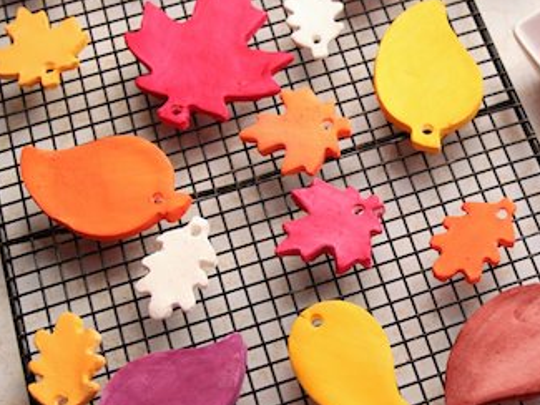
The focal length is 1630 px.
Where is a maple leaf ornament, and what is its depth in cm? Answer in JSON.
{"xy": [205, 57], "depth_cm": 66.8}
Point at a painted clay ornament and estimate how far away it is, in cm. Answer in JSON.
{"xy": [105, 186], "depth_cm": 63.9}
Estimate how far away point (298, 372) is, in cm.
60.9
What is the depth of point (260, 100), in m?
0.675
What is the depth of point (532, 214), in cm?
65.5
